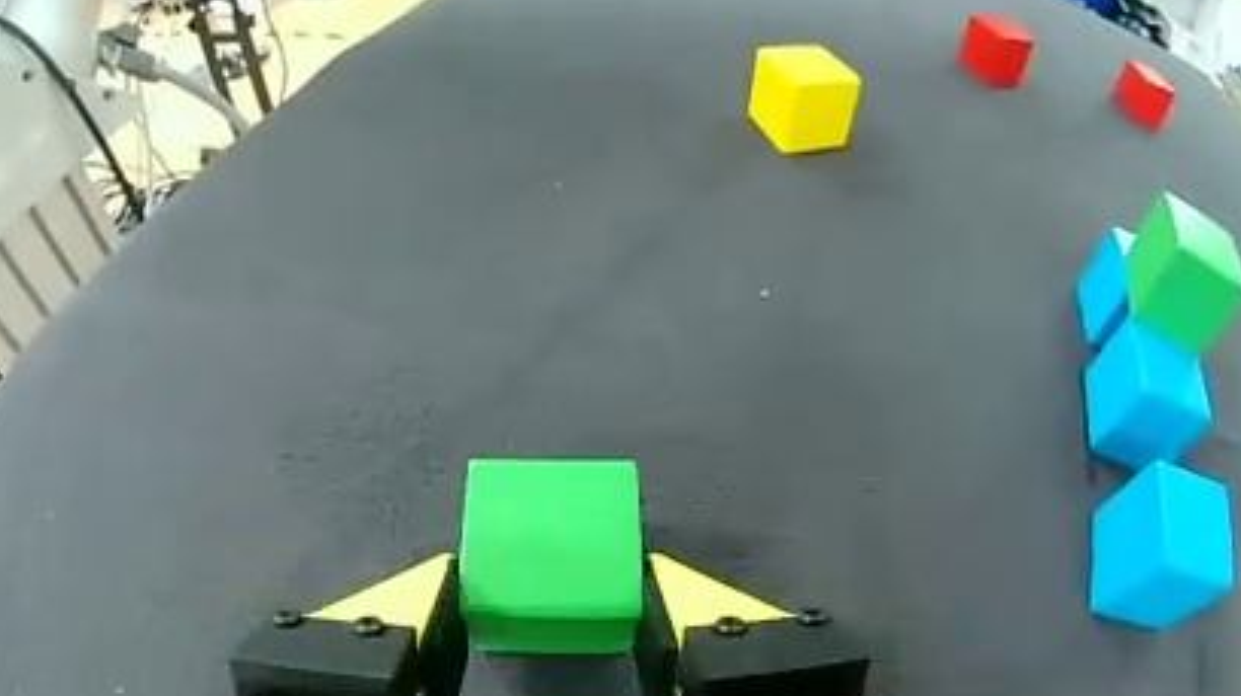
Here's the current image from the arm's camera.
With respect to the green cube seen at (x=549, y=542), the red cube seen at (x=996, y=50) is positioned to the right in the frame.
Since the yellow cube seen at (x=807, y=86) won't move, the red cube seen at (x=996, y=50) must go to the left in the image to meet it.
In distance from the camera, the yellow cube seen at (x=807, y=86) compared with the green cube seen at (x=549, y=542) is farther.
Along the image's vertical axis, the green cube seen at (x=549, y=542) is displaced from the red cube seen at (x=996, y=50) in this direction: down.
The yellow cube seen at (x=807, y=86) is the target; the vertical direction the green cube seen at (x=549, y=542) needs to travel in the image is up.
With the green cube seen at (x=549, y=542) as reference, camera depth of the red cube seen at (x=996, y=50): farther.
